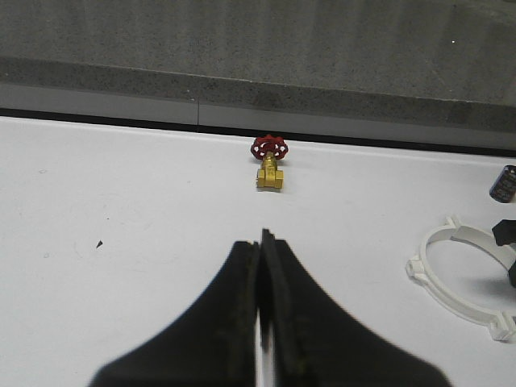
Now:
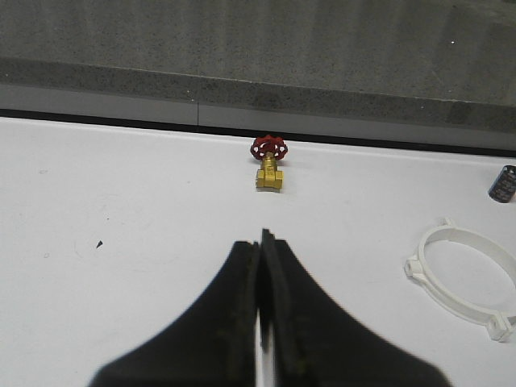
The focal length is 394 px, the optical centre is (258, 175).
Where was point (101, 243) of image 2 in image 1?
[101, 242]
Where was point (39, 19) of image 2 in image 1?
[39, 19]
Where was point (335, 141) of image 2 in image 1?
[336, 141]
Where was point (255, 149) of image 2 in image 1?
[256, 149]
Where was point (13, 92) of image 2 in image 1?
[13, 91]
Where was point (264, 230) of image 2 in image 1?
[264, 230]
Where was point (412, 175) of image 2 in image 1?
[413, 175]
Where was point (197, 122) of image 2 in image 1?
[198, 121]
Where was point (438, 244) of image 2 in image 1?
[439, 244]
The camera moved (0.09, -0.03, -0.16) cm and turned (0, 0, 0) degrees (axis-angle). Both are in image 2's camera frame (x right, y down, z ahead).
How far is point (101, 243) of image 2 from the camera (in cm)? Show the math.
Match in image 1: (101, 242)
Lens distortion: small
Corrected for the turn = (101, 242) rotated by (0, 0, 0) degrees = (101, 242)
Parallax in y = 242 - 243 = -1 px, too small to triangulate
Depth ≈ 43.1 cm
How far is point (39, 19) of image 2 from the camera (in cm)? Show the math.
Match in image 1: (39, 19)
Lens distortion: small
Corrected for the turn = (39, 19) rotated by (0, 0, 0) degrees = (39, 19)
Parallax in x = 39 - 39 = 0 px, too small to triangulate
Depth ≈ 63.6 cm
